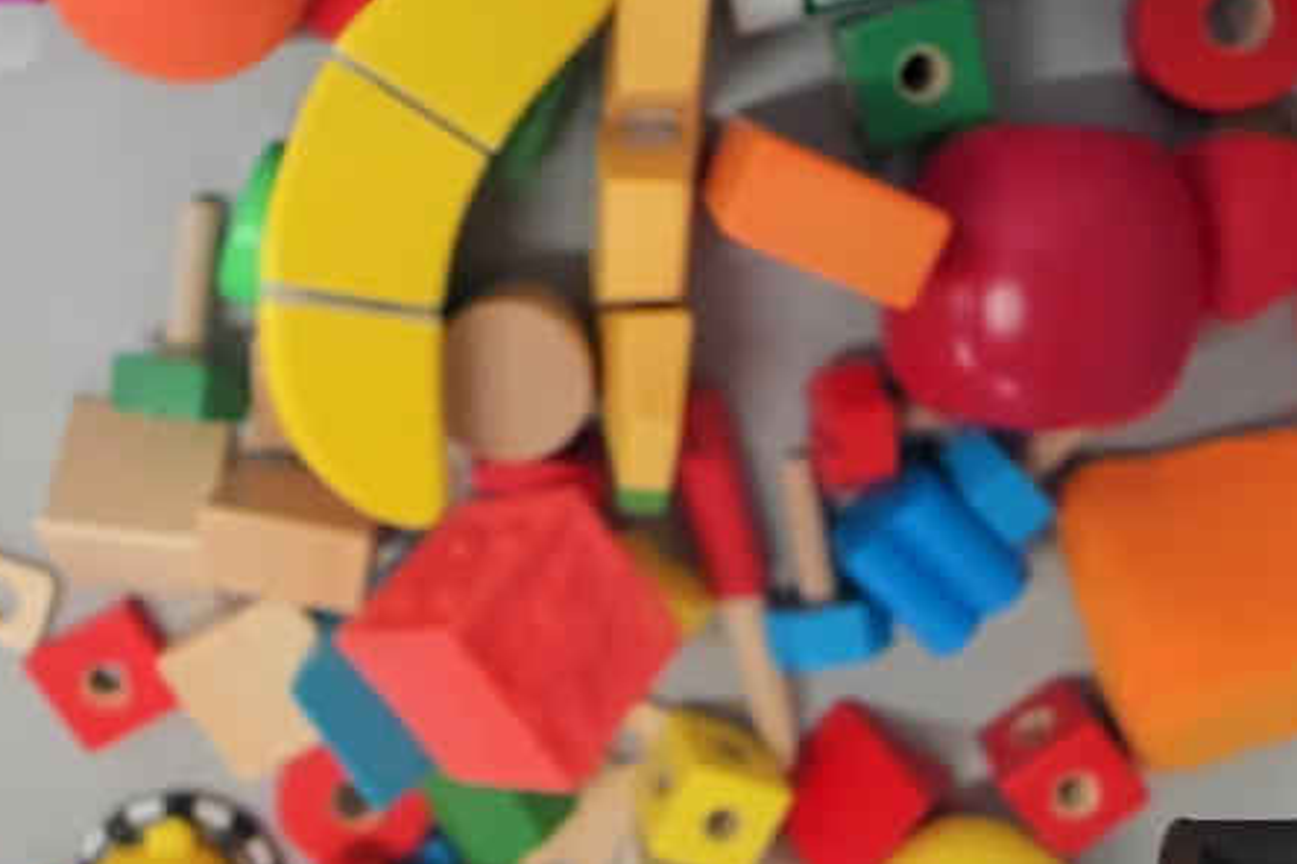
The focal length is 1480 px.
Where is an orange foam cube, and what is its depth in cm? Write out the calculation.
Pixel: (1236, 587)
Opposite edges: (1204, 442), (1285, 739)
Apparent span = sqrt((1285 - 1204)^2 + (739 - 442)^2) = 308 px
Real span ≈ 9.0 cm
Depth = focal length * real span / apparent span = 1480 * 9.0 / 308 = 43.2 cm
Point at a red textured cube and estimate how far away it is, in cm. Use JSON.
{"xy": [510, 631], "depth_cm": 35.6}
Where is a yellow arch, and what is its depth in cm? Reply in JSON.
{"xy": [393, 197], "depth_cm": 33.1}
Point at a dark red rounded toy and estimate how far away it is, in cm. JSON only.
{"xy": [1081, 270], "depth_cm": 33.5}
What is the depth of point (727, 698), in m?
0.45
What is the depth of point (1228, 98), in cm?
37.7
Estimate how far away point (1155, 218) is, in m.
0.34
